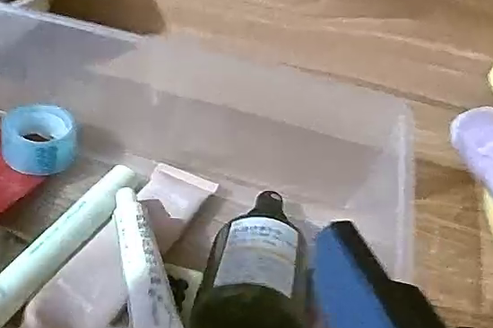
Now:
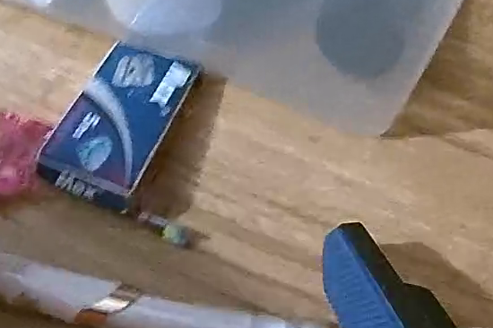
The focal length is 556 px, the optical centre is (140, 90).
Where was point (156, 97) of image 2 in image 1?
out of view
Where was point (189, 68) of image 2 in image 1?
out of view
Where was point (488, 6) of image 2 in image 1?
out of view
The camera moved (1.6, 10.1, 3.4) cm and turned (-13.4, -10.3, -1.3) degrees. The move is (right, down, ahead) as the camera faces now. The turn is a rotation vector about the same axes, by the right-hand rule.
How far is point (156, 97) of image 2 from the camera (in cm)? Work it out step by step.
Match in image 1: out of view, so can't triangulate
Depth by eye ~ 14.9 cm
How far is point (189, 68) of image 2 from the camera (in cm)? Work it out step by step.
Match in image 1: out of view, so can't triangulate
Depth by eye ~ 15.7 cm
